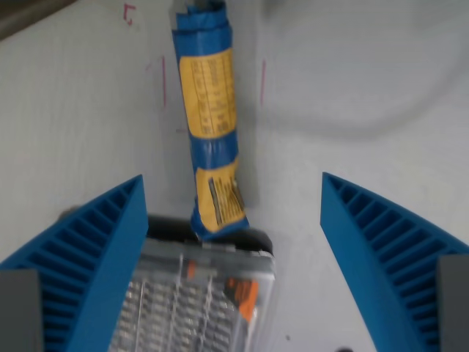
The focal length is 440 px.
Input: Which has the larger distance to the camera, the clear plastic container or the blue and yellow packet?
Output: The clear plastic container is deeper.
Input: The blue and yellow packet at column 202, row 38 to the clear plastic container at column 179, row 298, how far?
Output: approx 0.196m
